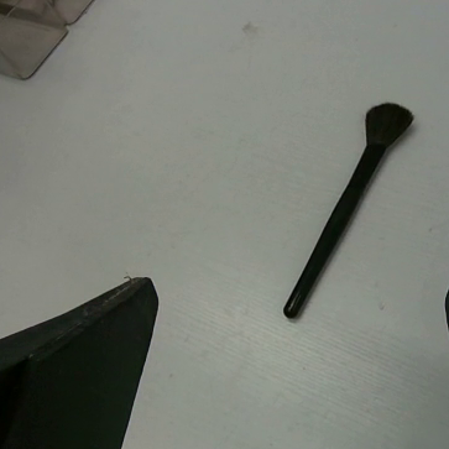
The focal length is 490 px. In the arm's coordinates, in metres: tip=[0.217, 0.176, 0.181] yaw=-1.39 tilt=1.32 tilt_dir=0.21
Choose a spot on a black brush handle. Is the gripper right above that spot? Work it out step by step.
Black brush handle: at (346, 204)
Where the gripper would land: (341, 382)
Gap right in the image ~ 0.010 m
Gap up in the image ~ 0.124 m
Image right, in the arm's axes = (cos(yaw), sin(yaw)) = (cos(-1.39), sin(-1.39)) = (0.180, -0.984)
Image up, in the arm's axes = (-sin(yaw), cos(yaw)) = (0.984, 0.180)
Move = gap right * image right + gap up * image up = 0.010 * (0.180, -0.984) + 0.124 * (0.984, 0.180) = (0.124, 0.012) m
Goal = tip + move = (0.217, 0.176) + (0.124, 0.012) = (0.341, 0.188) m
Distance to move = sqrt(0.124**2 + 0.012**2) = 0.125 m
Lined up (within 0.02 m)? 0.125 >= 0.02, so no
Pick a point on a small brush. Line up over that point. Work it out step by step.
Small brush: at (389, 120)
Where the gripper would land: (341, 382)
Gap right in the image ~ 0.046 m
Gap up in the image ~ 0.197 m
Image right, in the arm's axes = (cos(yaw), sin(yaw)) = (cos(-1.39), sin(-1.39)) = (0.180, -0.984)
Image up, in the arm's axes = (-sin(yaw), cos(yaw)) = (0.984, 0.180)
Move = gap right * image right + gap up * image up = 0.046 * (0.180, -0.984) + 0.197 * (0.984, 0.180) = (0.202, -0.010) m
Goal = tip + move = (0.217, 0.176) + (0.202, -0.010) = (0.419, 0.166) m
Distance to move = sqrt(0.202**2 + (-0.010)**2) = 0.202 m
Already lined up (within 0.02 m)? 0.202 >= 0.02, so no
